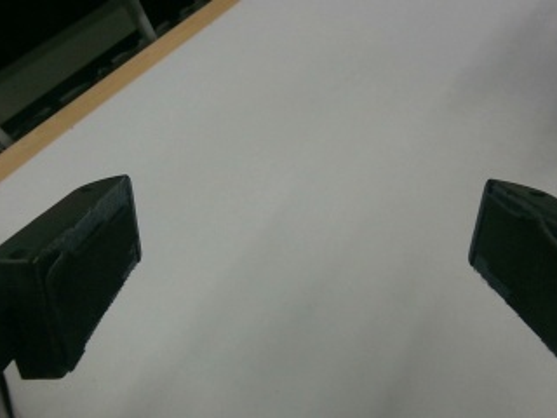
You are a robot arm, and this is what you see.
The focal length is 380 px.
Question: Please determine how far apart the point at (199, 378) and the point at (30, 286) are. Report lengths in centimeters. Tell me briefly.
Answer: Roughly 13 centimeters in a straight line.

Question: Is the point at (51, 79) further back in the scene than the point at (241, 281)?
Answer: yes

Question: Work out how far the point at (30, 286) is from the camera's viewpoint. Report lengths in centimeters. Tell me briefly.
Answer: Its depth is about 6 centimeters.

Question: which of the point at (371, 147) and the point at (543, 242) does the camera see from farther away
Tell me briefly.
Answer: I'd go with the point at (371, 147).

